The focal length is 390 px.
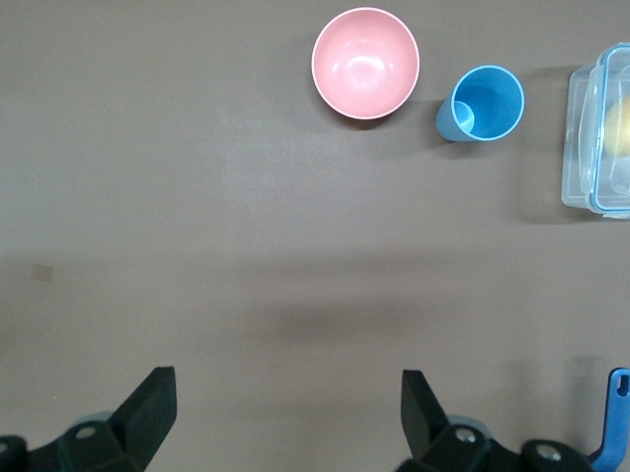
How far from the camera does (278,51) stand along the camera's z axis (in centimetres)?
53.1

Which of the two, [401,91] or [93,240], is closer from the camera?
[401,91]

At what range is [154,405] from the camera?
0.428ft

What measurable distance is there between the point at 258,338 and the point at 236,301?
6.4 cm

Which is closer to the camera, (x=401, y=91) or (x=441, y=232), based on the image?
(x=401, y=91)

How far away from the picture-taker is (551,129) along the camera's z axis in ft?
1.765

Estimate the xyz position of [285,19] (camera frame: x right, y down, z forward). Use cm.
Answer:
(-4.0, -29.8, 52.7)

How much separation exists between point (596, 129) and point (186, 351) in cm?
63.0

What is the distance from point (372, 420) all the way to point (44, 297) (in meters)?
0.525

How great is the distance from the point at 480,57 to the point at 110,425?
23.27 inches

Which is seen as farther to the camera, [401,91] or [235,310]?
[235,310]

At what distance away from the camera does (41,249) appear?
56.0 cm

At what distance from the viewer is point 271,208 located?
551 mm

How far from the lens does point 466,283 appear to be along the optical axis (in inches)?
22.04

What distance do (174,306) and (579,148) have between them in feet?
1.974

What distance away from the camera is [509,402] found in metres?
0.577

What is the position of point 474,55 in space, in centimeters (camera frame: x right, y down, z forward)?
(22.1, -25.1, 52.9)

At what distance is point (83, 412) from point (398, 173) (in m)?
0.596

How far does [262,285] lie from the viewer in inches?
22.14

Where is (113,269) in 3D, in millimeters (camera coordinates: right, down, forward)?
(-295, 50, 562)

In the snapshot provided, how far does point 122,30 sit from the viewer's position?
53.0 cm
